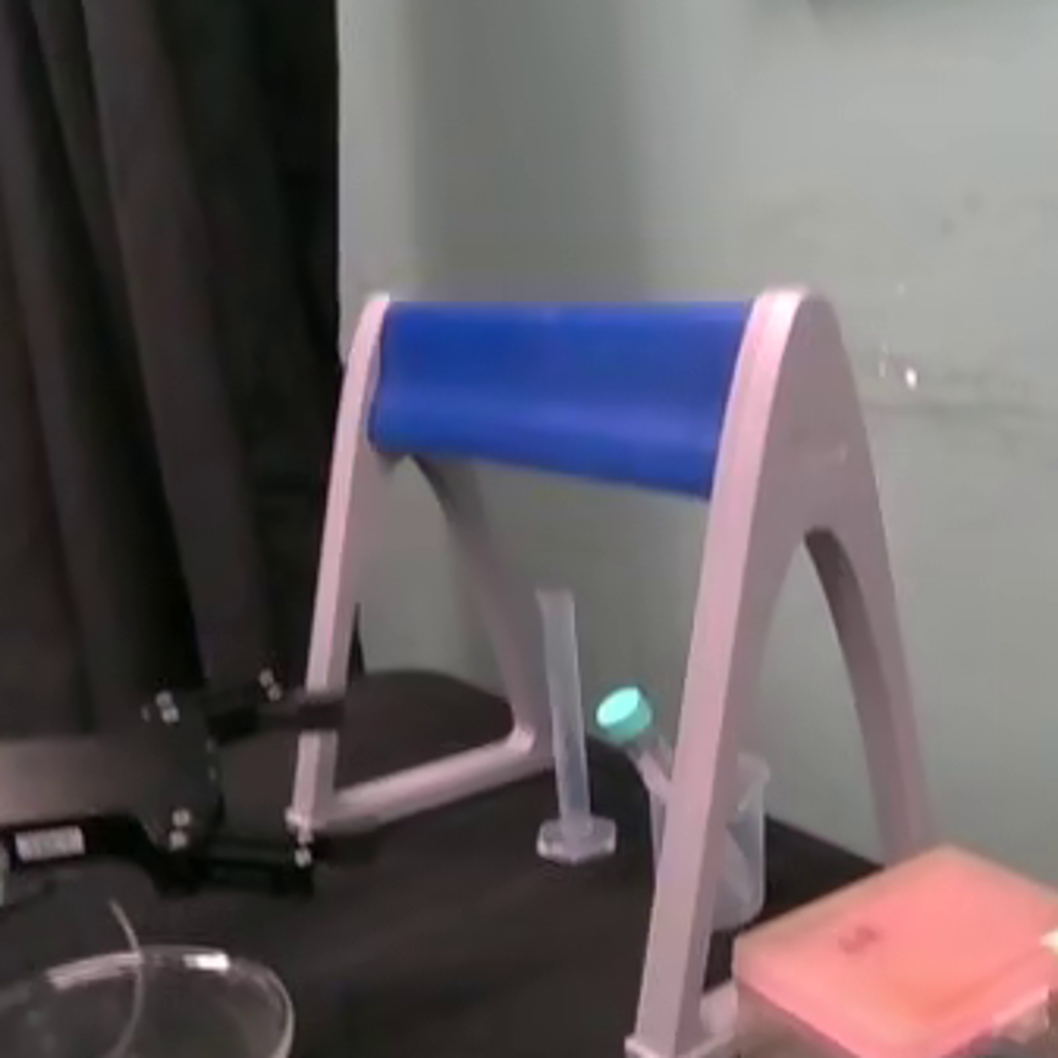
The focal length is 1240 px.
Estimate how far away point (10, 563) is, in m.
1.112
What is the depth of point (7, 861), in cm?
41.9
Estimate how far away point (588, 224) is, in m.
1.091
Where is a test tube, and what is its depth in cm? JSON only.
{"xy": [572, 839], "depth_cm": 63.7}
